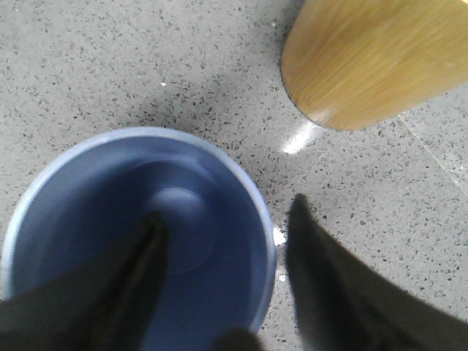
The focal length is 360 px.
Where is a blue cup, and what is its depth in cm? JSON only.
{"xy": [88, 199], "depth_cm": 14.2}
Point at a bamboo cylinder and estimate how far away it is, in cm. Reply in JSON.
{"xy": [363, 60], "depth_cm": 14.1}
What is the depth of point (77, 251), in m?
0.138
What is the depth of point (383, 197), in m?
0.220
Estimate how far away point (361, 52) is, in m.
0.137
